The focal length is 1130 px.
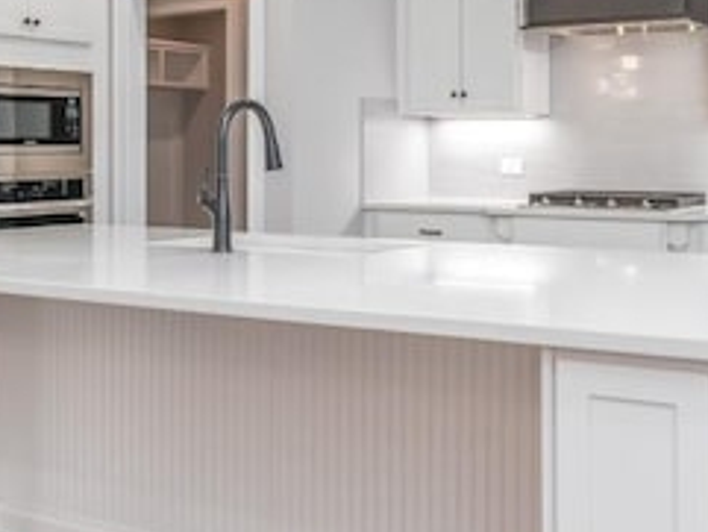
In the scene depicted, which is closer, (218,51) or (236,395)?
(236,395)

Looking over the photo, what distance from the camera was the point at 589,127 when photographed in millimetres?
5685

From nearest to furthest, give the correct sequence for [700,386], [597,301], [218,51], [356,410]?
[700,386] → [597,301] → [356,410] → [218,51]

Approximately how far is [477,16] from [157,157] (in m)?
2.58

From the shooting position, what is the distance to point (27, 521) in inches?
134

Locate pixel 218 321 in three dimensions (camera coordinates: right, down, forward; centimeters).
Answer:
(-33, 13, 288)

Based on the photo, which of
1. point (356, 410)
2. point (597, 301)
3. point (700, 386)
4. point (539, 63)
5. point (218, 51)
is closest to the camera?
point (700, 386)

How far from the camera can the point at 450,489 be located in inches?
99.8

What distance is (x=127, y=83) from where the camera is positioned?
227 inches

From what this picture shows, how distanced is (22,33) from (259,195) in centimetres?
131

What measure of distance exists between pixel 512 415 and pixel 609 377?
2.13 ft

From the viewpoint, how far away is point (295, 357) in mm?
2757

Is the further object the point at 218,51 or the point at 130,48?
the point at 218,51

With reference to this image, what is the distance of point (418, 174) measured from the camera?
6164 mm

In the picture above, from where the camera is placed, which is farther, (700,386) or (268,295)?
(268,295)

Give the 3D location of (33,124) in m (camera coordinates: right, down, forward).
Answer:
(-1.46, -0.66, 5.30)

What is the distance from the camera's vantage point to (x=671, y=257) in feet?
9.15

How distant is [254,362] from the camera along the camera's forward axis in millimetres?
2835

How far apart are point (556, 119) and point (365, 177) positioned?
3.42 feet

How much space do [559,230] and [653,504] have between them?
334 centimetres

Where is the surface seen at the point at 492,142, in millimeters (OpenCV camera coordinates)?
(747, -666, 6019)

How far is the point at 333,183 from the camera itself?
18.2 feet

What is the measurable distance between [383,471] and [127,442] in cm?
82
